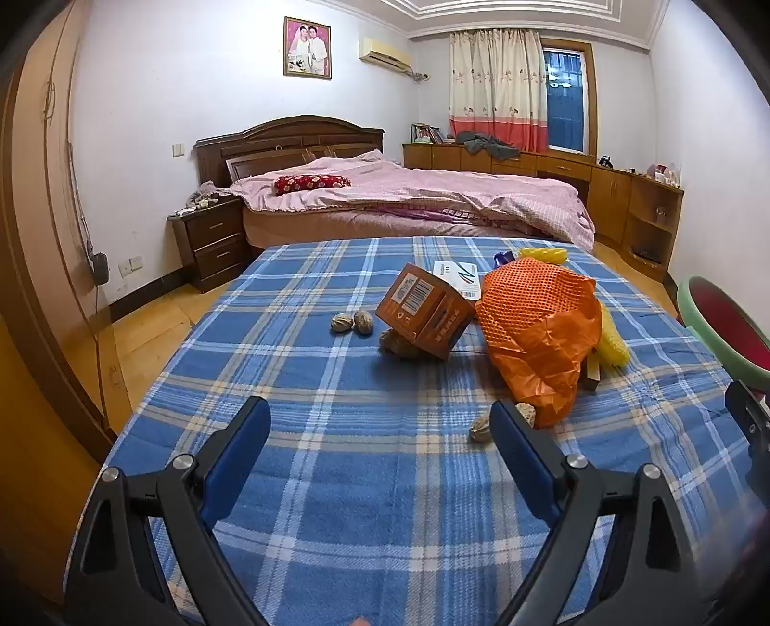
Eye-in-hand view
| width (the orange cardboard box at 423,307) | 58 mm. |
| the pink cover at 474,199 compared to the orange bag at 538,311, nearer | The orange bag. |
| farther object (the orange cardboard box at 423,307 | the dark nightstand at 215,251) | The dark nightstand. |
